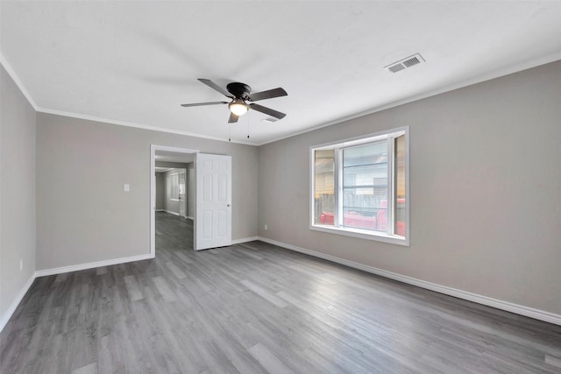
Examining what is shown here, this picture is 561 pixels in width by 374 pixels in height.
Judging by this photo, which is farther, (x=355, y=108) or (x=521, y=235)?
(x=355, y=108)

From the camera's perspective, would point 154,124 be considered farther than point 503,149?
Yes

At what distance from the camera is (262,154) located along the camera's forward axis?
5914 mm

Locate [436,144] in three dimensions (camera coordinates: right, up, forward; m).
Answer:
(2.04, 0.56, 2.91)

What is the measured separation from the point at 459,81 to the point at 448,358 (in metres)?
2.87

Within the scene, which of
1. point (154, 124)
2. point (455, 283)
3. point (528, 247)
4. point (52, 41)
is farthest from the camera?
point (154, 124)

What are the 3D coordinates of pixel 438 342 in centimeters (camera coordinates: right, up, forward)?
(137, -135, 194)

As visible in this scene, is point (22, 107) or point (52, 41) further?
point (22, 107)

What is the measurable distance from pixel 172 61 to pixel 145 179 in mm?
2906

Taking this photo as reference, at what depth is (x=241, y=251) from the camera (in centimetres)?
482

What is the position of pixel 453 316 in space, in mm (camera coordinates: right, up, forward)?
(1794, -1344, 2316)

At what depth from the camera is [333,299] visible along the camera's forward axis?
2.70 metres

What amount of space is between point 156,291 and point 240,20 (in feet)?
10.5

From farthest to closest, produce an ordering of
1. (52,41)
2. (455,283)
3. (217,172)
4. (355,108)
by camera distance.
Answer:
(217,172) > (355,108) > (455,283) > (52,41)

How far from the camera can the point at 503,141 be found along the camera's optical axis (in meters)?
2.44

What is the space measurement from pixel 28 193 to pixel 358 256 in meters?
4.94

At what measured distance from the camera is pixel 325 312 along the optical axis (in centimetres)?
243

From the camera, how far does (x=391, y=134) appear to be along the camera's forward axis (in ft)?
11.2

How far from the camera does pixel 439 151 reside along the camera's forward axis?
114 inches

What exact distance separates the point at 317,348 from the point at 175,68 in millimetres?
2952

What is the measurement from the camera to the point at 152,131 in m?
4.46

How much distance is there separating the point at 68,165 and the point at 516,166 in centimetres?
610

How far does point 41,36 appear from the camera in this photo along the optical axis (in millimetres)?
1817
